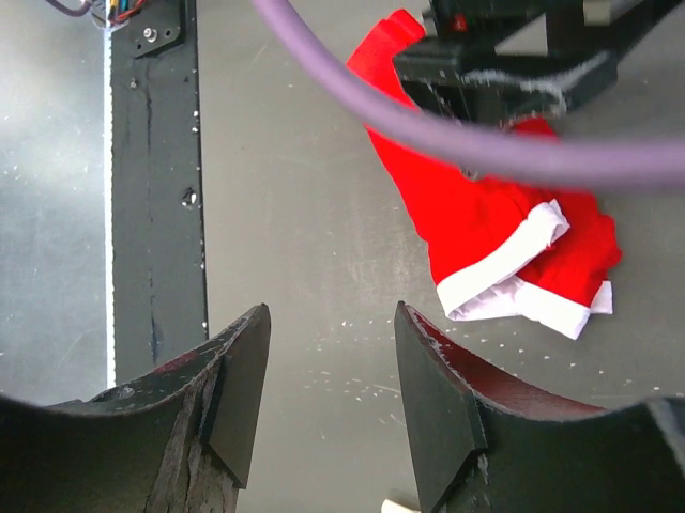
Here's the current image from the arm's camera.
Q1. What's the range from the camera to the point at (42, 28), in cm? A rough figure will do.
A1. about 52 cm

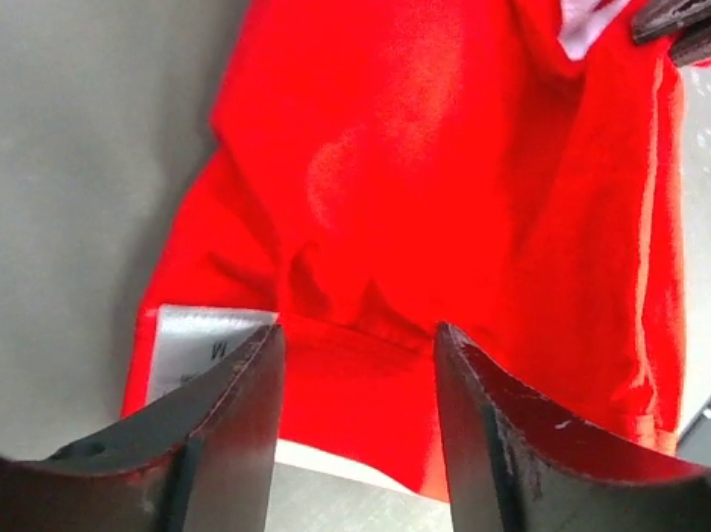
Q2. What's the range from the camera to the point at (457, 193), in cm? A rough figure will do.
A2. about 17 cm

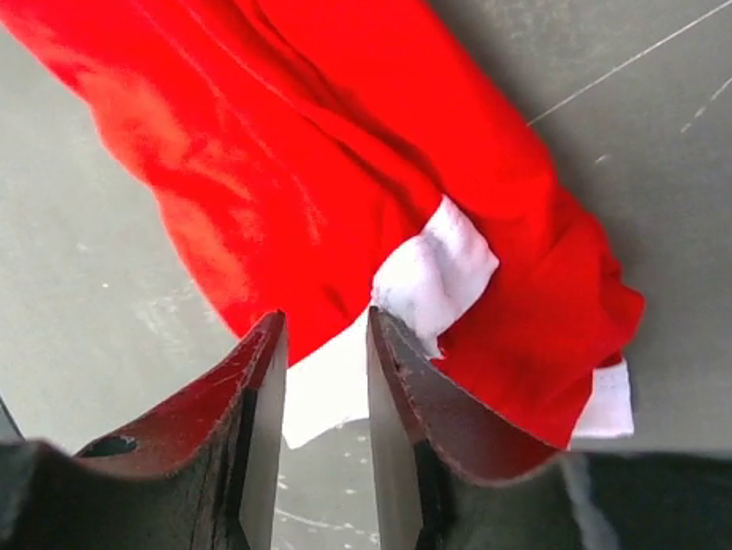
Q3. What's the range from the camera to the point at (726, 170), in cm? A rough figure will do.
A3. about 13 cm

